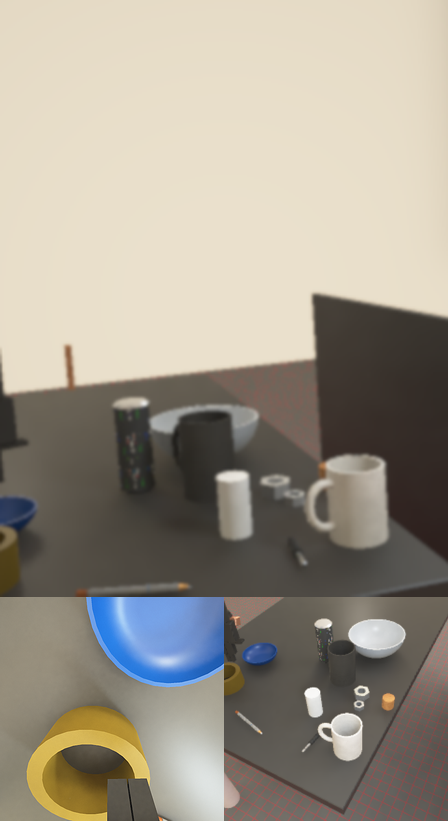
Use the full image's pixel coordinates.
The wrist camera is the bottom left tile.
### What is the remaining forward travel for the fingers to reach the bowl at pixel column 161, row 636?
The bowl at pixel column 161, row 636 is 6.6 centimetres ahead.

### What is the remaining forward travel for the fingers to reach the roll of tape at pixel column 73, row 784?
The roll of tape at pixel column 73, row 784 is 5.6 centimetres ahead.

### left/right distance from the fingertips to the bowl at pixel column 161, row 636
Probably 3.3 centimetres right.

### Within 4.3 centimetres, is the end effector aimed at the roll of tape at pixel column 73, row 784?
No.

